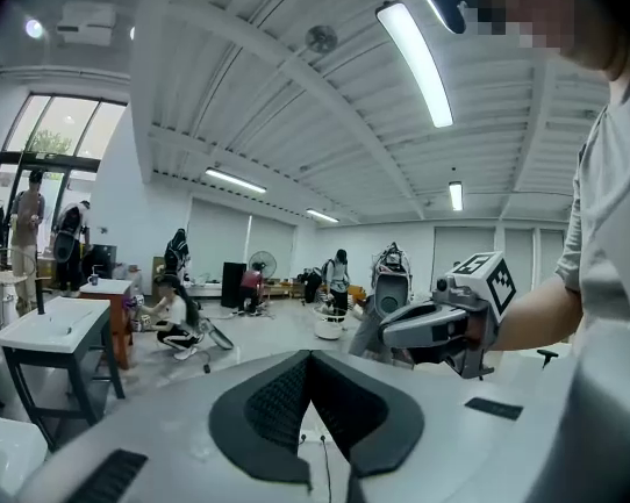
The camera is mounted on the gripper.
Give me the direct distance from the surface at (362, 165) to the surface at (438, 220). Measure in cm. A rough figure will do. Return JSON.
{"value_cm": 291}
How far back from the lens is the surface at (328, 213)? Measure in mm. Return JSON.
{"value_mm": 4701}
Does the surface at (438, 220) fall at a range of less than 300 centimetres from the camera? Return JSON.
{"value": false}
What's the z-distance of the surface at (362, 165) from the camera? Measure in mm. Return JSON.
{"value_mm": 2725}
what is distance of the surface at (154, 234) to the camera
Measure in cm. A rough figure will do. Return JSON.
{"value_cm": 312}
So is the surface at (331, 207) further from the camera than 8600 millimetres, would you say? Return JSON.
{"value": false}
